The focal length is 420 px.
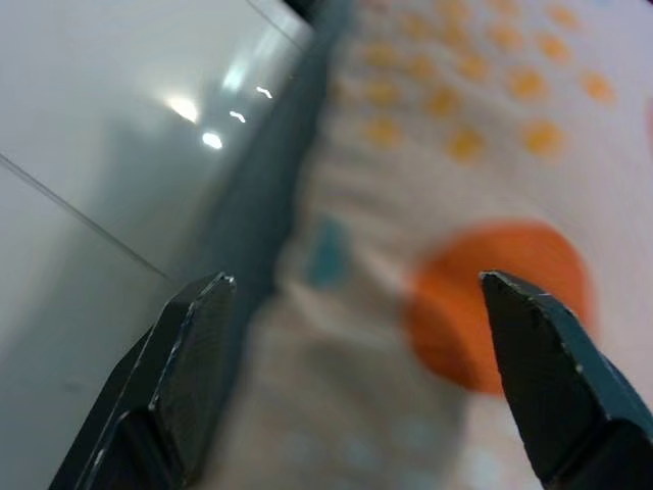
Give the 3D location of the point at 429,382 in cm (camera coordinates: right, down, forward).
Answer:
(2.8, 3.9, 11.5)

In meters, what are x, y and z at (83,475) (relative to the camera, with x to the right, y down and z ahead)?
(-0.036, 0.034, 0.061)

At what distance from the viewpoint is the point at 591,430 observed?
0.069m

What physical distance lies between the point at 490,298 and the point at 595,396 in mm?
39

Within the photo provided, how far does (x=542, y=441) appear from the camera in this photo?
3.17 inches

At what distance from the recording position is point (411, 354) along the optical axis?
4.69 inches

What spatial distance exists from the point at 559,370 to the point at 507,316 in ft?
0.069

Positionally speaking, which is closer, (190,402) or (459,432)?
(190,402)

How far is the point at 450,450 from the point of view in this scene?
0.109 m

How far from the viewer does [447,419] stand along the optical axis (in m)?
0.111

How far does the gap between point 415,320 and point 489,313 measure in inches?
0.93

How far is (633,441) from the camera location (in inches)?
2.53

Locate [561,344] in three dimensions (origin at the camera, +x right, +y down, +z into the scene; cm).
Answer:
(4.4, 1.9, 7.8)

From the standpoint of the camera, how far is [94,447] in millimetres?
62

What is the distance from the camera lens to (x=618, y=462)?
66 mm

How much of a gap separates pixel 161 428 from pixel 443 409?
0.245 feet

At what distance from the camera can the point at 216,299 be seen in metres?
0.098

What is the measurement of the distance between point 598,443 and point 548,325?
0.022 metres
